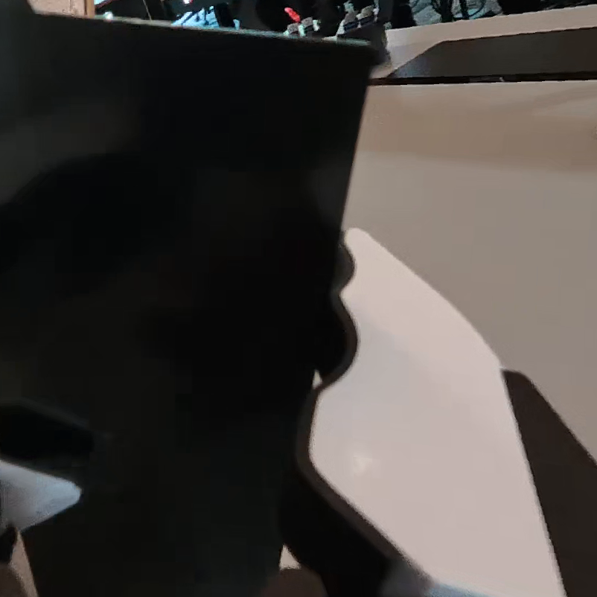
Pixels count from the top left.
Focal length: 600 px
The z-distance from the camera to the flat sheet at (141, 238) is 4 inches.
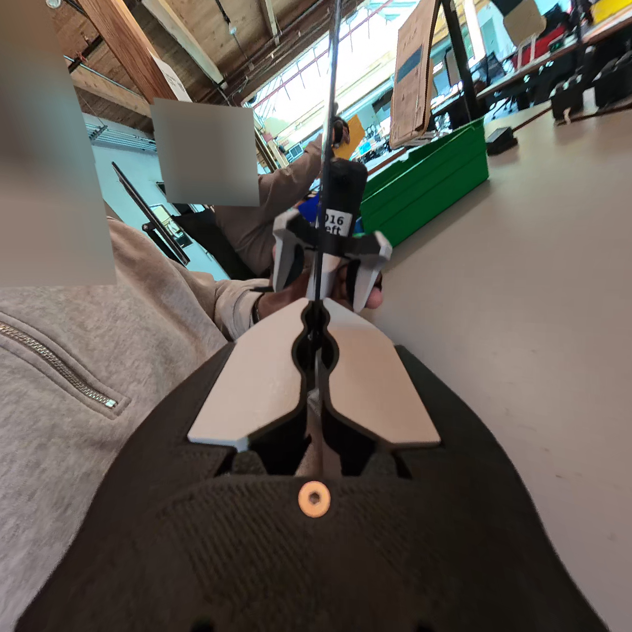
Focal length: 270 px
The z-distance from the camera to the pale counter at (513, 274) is 10 inches.
